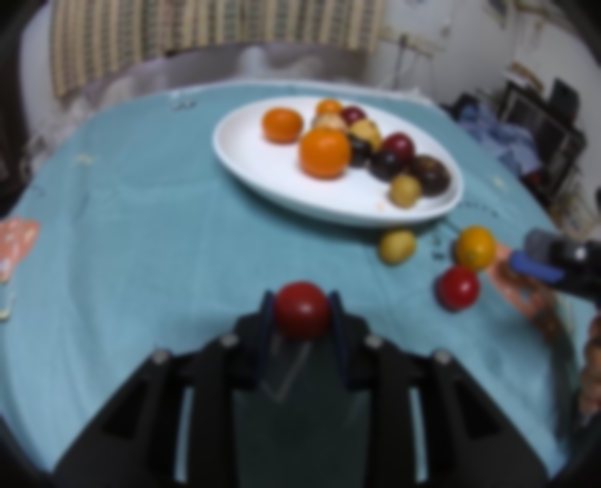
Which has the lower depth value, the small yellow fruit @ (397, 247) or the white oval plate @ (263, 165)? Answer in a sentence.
In the depth comparison of the small yellow fruit @ (397, 247) and the white oval plate @ (263, 165), the closer one is the small yellow fruit.
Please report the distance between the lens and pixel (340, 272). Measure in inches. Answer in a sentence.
From where the picture was taken, pixel (340, 272) is about 5.6 inches away.
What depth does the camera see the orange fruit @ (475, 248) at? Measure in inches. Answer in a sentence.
The z-distance from the camera to the orange fruit @ (475, 248) is 5.4 inches.
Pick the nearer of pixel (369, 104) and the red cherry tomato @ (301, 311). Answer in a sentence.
Of pixel (369, 104) and the red cherry tomato @ (301, 311), the lower depth value goes to the red cherry tomato @ (301, 311).
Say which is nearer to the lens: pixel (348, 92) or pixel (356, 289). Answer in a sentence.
Between pixel (348, 92) and pixel (356, 289), the lens is nearest to pixel (356, 289).
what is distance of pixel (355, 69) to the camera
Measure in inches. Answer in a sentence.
The camera's distance to pixel (355, 69) comes out to 32.3 inches.
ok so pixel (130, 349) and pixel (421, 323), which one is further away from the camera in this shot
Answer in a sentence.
Comparing pixel (130, 349) with pixel (421, 323), the object at greater depth is pixel (421, 323).
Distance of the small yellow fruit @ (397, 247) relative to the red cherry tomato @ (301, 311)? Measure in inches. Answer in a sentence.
The distance of the red cherry tomato @ (301, 311) from the small yellow fruit @ (397, 247) is about 3.2 inches.
